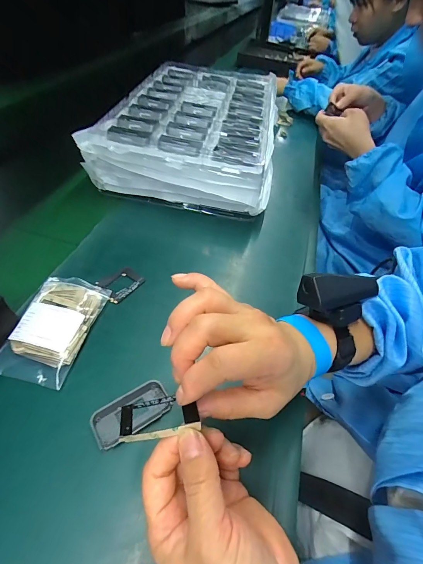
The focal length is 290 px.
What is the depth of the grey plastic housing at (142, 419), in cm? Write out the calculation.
Edges: (94, 435), (167, 393)
Actual size ~ 8.5 cm
Size in pixels = sqrt((167 - 94)**2 + (435 - 393)**2) = 84 px
Depth = focal length * actual size / size in pixels = 290 * 8.5 / 84 = 29.3 cm
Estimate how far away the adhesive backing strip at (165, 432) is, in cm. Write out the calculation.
Edges: (120, 441), (201, 425)
Actual size ~ 5.4 cm
Size in pixels = sqrt((201 - 120)**2 + (441 - 425)**2) = 83 px
Depth = focal length * actual size / size in pixels = 290 * 5.4 / 83 = 18.9 cm
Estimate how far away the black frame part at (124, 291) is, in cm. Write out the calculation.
Edges: (110, 302), (142, 277)
Actual size ~ 5.6 cm
Size in pixels = sqrt((142 - 110)**2 + (302 - 277)**2) = 41 px
Depth = focal length * actual size / size in pixels = 290 * 5.6 / 41 = 39.6 cm
